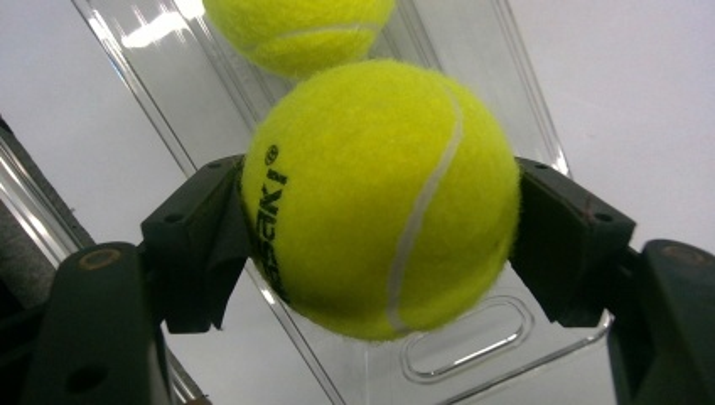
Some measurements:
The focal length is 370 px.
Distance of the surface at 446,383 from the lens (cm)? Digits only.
21.2

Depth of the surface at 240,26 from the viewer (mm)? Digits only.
111

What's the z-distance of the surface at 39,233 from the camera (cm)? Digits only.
18.2

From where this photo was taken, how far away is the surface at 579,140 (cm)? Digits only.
17.8

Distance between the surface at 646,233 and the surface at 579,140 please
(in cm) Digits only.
6.6

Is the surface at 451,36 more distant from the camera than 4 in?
Yes.

